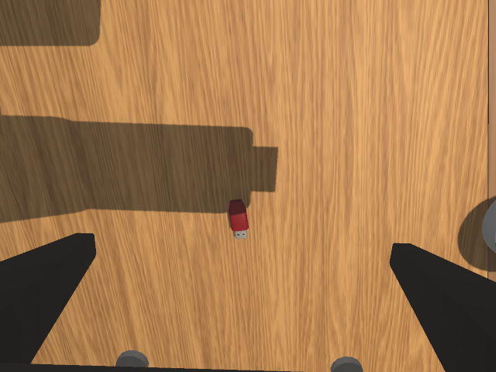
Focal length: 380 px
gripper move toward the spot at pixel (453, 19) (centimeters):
right by 12, then up by 8, then forward by 12
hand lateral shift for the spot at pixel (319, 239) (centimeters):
right by 5
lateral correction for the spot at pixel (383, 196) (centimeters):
right by 9
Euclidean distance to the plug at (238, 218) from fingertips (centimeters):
12
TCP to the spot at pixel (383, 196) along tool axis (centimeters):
12
